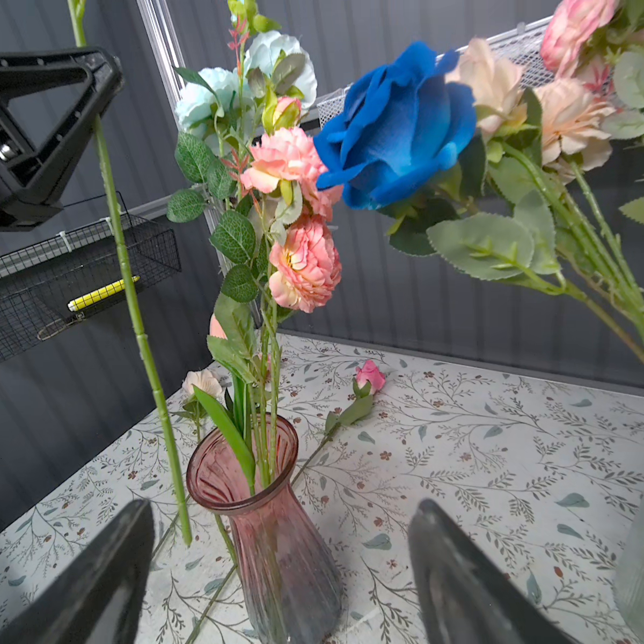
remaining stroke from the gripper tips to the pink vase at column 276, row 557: 5.0 inches.
